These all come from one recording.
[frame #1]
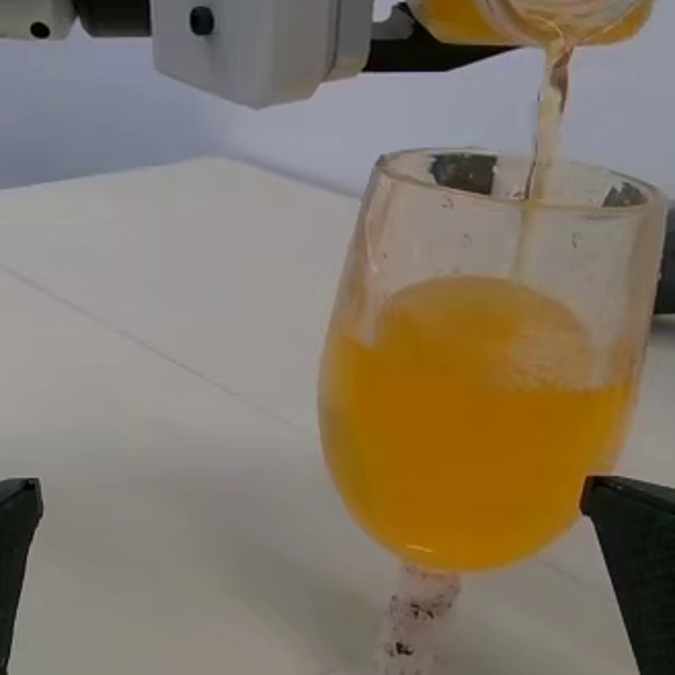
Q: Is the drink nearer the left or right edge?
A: right
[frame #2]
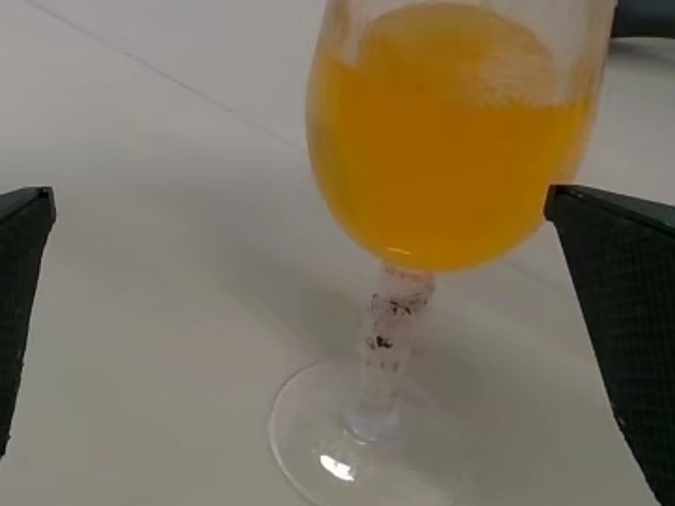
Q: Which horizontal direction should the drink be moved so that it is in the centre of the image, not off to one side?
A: left
